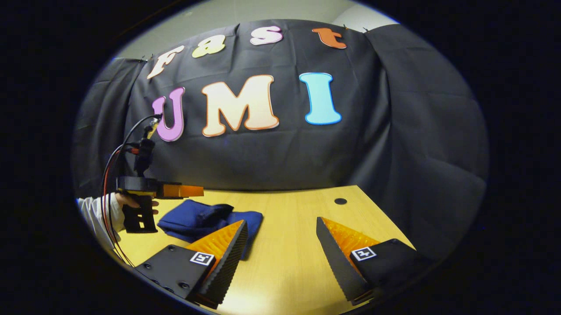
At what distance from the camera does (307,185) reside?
68.8 cm

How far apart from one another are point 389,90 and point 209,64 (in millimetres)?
1025

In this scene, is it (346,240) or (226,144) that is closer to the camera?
(346,240)

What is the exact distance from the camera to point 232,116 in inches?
23.36

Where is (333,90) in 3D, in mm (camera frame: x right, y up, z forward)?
(244, 377, 549)

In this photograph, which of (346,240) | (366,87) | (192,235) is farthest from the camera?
(366,87)

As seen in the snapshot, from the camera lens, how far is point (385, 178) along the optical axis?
0.66m

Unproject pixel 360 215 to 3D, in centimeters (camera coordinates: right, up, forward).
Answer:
(29.2, -23.0, 42.5)

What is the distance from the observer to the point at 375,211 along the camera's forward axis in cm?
42.4

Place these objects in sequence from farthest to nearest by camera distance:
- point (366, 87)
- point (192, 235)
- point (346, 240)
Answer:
point (366, 87)
point (192, 235)
point (346, 240)

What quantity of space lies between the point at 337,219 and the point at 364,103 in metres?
0.61

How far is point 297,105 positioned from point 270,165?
33.9 cm

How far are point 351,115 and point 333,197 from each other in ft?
1.46

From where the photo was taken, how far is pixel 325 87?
54.7cm

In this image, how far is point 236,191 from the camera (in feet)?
2.40

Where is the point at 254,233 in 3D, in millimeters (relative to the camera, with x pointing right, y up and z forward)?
(-86, -269, 393)

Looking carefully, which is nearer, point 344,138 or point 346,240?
point 346,240

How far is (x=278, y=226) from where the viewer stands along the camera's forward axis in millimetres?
437

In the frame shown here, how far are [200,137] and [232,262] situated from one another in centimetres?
69.1

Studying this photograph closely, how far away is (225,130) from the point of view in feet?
2.00

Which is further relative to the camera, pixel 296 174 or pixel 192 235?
pixel 296 174

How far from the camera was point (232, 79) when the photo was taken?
0.56 metres

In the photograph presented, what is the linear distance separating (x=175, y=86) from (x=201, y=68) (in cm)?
20.4
